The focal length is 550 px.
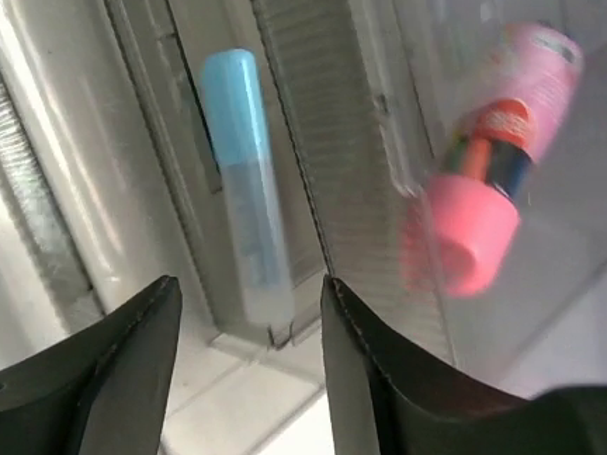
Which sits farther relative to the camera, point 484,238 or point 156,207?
point 156,207

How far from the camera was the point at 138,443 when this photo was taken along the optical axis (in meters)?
0.102

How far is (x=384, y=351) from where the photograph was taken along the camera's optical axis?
95 millimetres

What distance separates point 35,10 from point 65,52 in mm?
21

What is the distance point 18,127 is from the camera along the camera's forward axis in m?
0.235

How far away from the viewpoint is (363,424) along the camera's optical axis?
8.3 cm

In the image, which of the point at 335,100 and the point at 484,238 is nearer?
the point at 335,100

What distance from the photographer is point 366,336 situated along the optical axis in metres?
0.101

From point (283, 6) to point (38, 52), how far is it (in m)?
0.138

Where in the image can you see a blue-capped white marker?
[249, 187]

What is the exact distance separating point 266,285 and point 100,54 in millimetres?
137

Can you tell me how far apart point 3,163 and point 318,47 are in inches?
6.11

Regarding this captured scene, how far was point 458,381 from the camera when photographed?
0.269 feet

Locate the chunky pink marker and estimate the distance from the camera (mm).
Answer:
(491, 179), 212 mm

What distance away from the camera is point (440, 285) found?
0.179 meters

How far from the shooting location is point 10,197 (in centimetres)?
23.4

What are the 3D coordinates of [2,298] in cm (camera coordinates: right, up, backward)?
(-13.2, -3.1, -23.3)

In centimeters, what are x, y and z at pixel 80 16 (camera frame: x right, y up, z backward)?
(-10.4, 9.9, -25.1)
